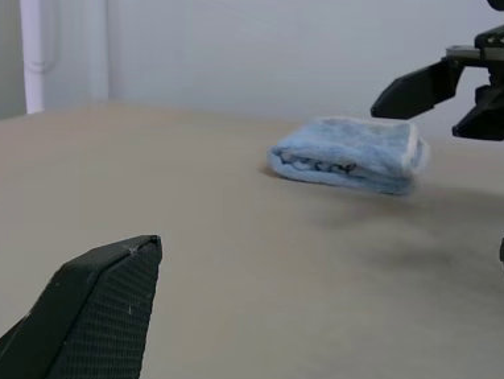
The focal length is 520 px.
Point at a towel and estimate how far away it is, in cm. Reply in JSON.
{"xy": [378, 155], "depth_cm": 50.4}
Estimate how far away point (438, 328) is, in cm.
28.1
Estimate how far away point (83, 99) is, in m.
0.934
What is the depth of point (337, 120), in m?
0.599
